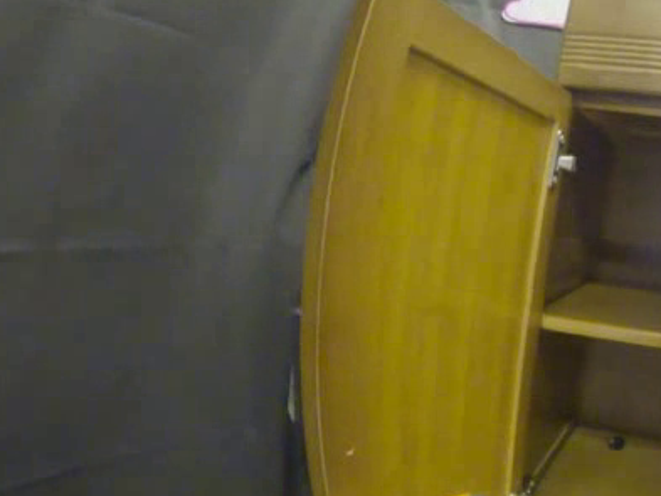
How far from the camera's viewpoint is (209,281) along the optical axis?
1.160 meters

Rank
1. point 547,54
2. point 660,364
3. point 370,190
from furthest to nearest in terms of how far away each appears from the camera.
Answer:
point 547,54 → point 660,364 → point 370,190

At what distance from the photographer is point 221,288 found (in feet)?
3.808

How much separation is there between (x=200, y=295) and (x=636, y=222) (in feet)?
2.918

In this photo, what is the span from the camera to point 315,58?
1159mm

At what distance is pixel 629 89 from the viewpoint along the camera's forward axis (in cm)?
41.7

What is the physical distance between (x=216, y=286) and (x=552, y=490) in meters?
0.796

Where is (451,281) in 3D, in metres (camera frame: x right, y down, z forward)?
(0.085, 0.027, 0.370)

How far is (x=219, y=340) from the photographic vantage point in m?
1.166

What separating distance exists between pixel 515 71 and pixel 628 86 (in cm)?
14.2

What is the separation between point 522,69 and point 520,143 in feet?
0.230

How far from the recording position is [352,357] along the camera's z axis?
0.984 feet

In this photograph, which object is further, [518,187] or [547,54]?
[547,54]

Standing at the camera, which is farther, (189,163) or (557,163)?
(189,163)

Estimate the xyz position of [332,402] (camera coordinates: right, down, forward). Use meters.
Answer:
(-0.005, 0.094, 0.291)

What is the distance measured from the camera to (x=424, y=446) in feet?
1.237

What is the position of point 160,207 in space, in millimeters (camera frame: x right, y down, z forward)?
(-379, -86, 1121)

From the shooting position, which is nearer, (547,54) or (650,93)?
(650,93)

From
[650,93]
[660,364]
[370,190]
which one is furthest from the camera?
[660,364]

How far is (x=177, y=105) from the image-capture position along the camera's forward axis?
1114 mm

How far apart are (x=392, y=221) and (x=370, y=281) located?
4.0 cm

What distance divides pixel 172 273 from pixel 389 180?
943mm

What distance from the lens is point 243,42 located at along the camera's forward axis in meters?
1.146
